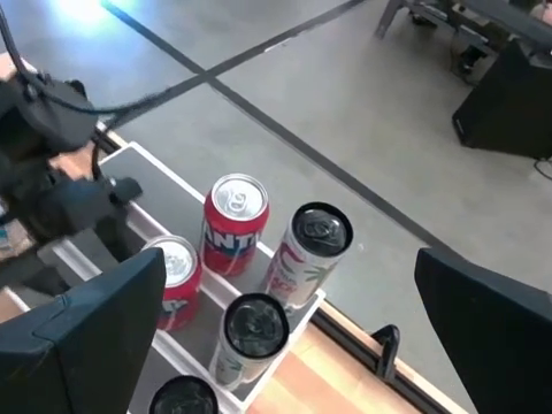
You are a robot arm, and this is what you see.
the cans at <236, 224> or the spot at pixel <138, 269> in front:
The spot at pixel <138, 269>.
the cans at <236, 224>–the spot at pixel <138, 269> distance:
26 cm.
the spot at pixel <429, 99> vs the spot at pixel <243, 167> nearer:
The spot at pixel <243, 167>.
